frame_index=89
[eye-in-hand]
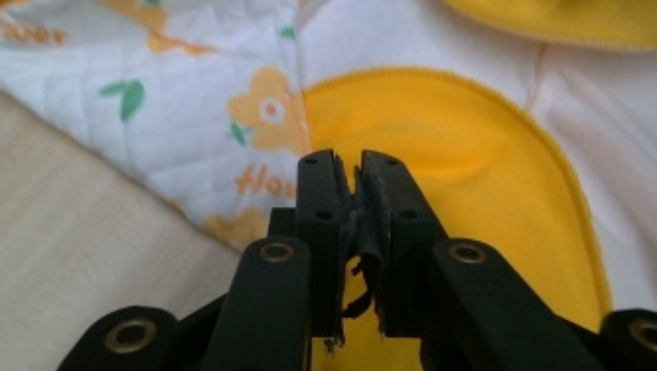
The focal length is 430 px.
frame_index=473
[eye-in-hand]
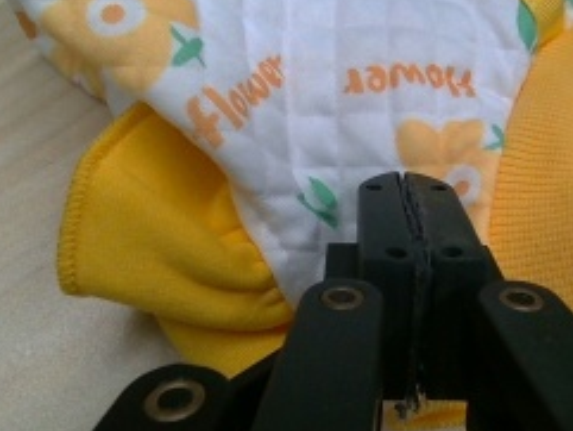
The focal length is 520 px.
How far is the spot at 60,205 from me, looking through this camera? 12.2 centimeters
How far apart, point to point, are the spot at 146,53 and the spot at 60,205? 4.4 centimeters
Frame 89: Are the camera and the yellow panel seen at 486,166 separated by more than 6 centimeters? yes
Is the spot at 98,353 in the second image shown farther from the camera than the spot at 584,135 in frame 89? no
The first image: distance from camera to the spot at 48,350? 10.8 centimeters
